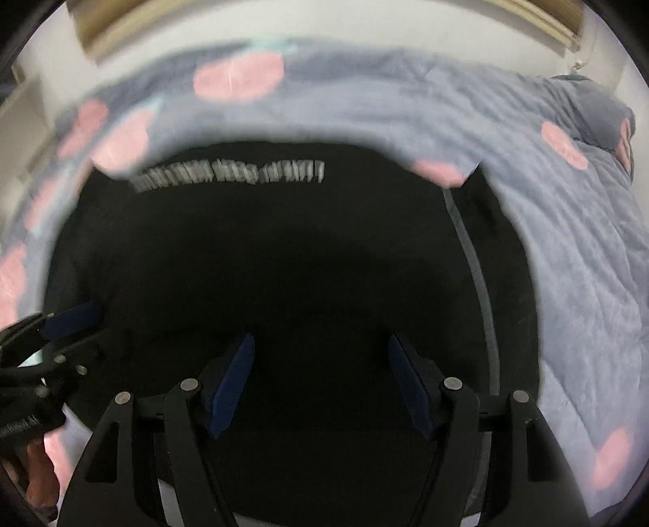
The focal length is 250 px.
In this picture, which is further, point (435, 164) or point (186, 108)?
point (186, 108)

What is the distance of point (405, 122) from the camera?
0.301 meters

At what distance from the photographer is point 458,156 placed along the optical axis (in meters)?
0.267

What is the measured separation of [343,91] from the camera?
13.66 inches

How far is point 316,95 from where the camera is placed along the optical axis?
0.348 m

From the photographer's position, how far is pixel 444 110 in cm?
30.7

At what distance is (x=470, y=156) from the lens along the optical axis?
0.266 m

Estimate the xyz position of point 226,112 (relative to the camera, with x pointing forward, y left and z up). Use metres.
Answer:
(0.345, 0.166, 0.270)

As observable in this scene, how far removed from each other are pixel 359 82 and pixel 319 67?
8.4 centimetres

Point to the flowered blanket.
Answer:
(567, 251)

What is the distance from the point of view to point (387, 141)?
11.29 inches

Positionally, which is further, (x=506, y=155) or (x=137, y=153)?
(x=137, y=153)

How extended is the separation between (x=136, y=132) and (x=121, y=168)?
111 mm

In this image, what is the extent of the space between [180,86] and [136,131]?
0.161m

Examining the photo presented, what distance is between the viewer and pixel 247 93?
1.193 feet

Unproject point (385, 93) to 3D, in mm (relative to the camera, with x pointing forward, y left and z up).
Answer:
(335, -104, 299)

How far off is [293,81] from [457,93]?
12.10 inches
